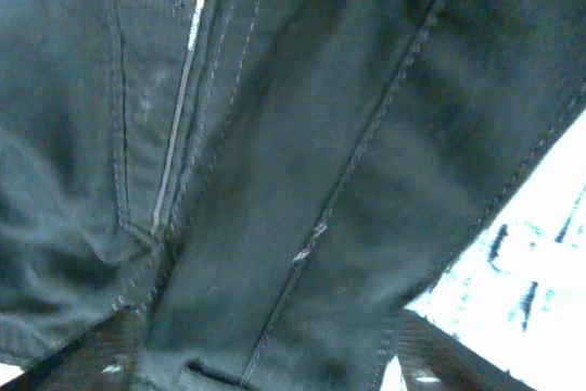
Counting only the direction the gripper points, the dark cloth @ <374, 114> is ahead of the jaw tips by 2.5cm.
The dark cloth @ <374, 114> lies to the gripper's right.
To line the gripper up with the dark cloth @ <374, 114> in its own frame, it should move 2.8cm to the right and 5.1cm up.
